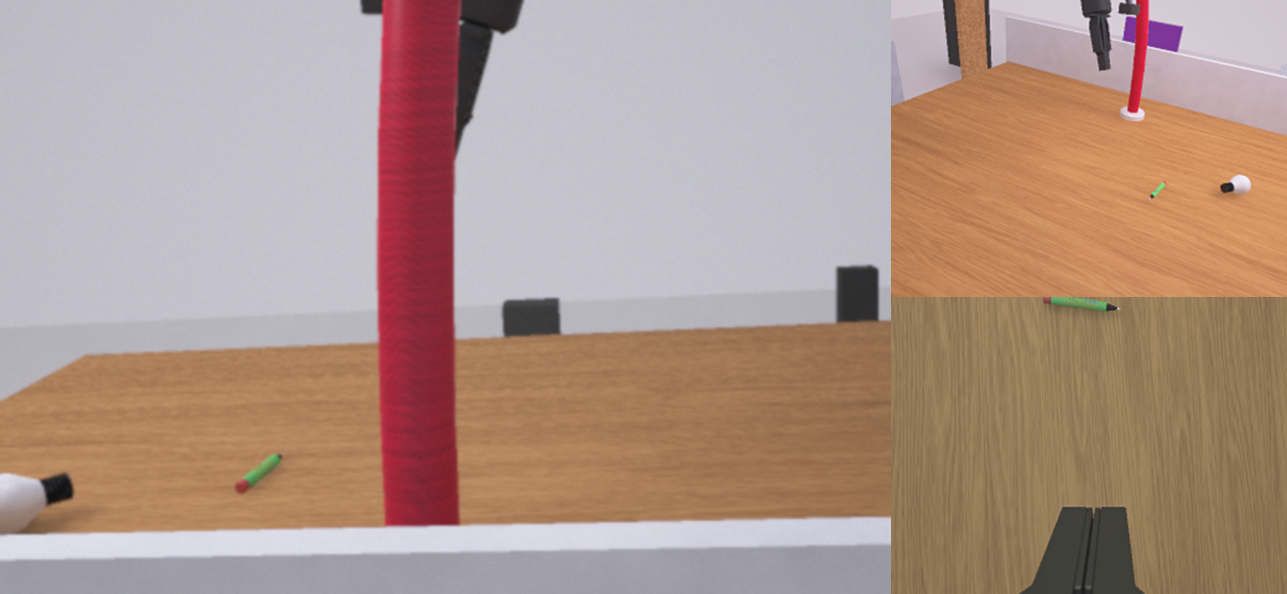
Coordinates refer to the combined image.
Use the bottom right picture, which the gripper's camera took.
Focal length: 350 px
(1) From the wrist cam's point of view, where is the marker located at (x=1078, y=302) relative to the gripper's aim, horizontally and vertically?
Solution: left 4.2 cm, up 8.7 cm
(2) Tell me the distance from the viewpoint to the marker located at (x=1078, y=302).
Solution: approx. 41.8 cm
